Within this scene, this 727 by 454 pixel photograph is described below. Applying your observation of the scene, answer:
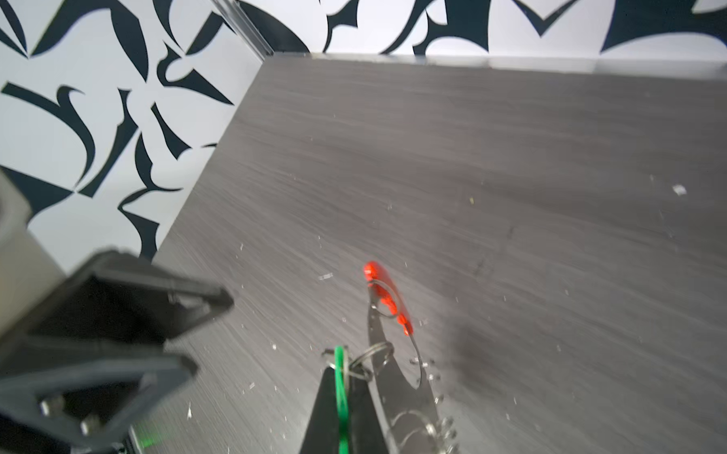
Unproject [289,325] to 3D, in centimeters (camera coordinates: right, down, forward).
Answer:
(-10.4, 12.9, 37.2)

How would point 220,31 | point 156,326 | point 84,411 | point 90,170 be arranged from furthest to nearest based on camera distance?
point 220,31
point 90,170
point 156,326
point 84,411

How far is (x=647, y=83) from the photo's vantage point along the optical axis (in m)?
0.290

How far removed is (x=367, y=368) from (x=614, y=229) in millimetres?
269

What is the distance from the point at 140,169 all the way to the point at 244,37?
14.69 inches

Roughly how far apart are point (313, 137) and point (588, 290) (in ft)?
1.362

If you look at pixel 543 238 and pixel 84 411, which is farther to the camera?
pixel 543 238

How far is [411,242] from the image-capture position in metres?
0.337

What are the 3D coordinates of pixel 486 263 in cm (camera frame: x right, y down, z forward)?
(12.9, 3.7, 29.6)

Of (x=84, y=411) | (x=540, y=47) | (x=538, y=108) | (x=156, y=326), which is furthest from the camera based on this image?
(x=540, y=47)

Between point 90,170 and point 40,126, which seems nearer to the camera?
point 40,126

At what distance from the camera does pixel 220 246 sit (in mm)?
490

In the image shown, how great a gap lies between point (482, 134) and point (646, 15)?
6.64 inches

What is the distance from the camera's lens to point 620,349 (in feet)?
0.768

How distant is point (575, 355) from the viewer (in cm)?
24.4

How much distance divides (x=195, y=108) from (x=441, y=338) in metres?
0.683

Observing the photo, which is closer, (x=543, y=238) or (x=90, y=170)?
(x=543, y=238)

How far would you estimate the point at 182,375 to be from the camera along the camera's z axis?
0.400ft

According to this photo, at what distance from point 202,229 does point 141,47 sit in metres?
0.350

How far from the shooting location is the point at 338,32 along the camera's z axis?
1.662 ft

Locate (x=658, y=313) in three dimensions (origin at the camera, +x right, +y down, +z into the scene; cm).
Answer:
(23.4, 6.5, 23.2)

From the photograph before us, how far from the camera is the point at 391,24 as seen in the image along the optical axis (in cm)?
43.7

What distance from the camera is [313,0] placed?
0.470 meters
